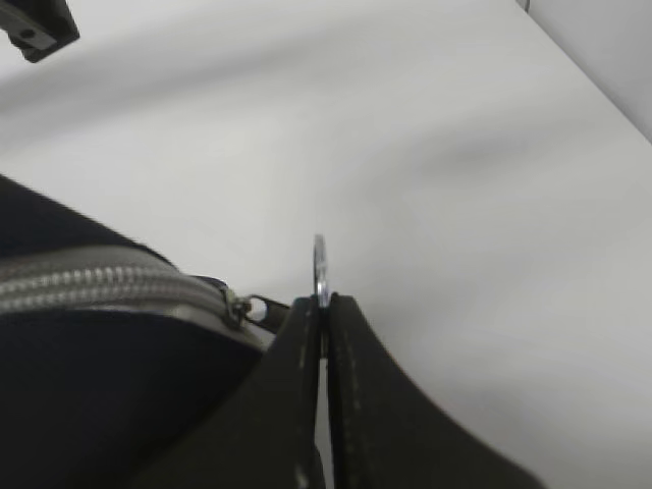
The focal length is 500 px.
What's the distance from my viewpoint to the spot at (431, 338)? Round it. 0.25 m
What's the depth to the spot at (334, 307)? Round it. 0.11 m
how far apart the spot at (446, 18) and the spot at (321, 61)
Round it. 0.10 m
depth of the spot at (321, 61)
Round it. 0.40 m
